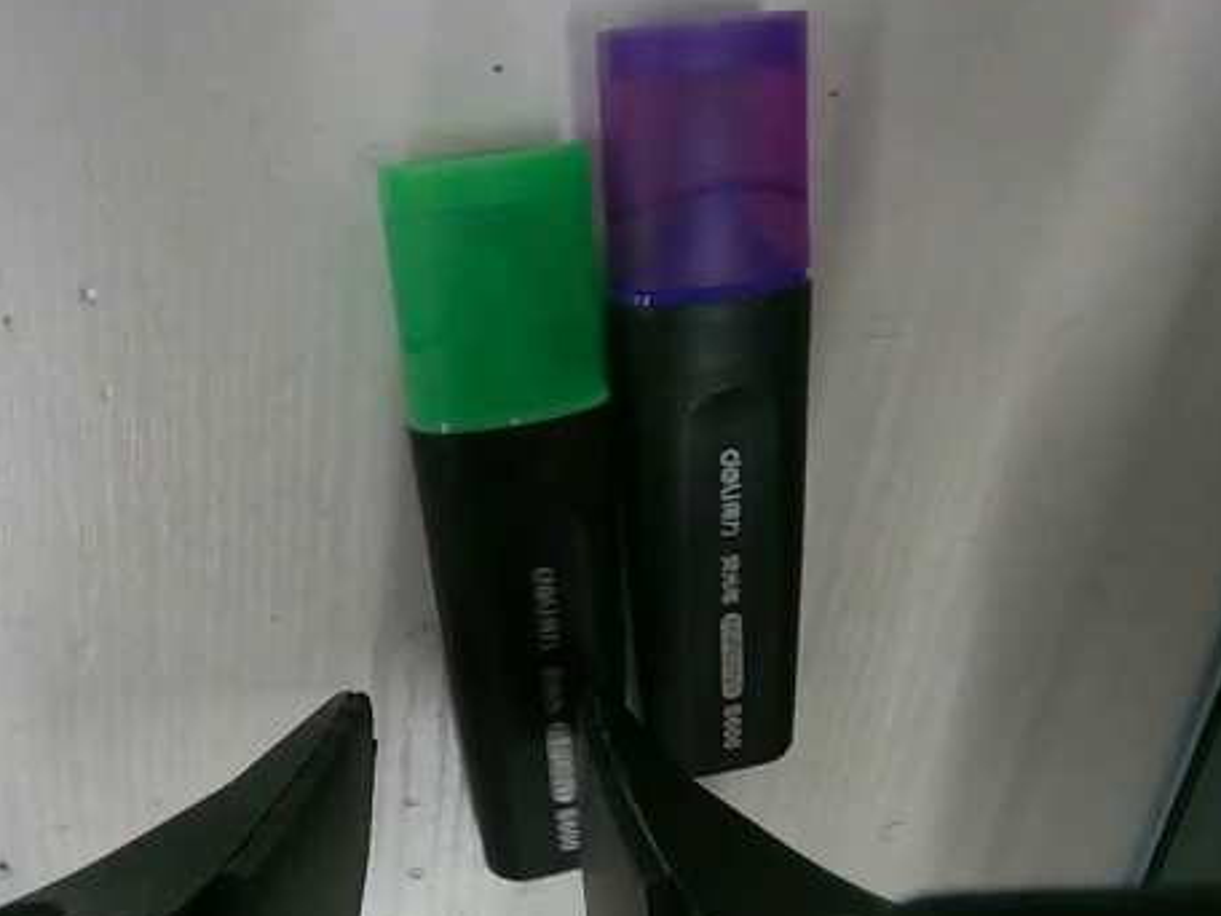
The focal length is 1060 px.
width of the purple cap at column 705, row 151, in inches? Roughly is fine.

I'd estimate 1 inch.

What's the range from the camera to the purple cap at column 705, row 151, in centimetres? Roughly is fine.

Roughly 13 centimetres from the viewpoint.

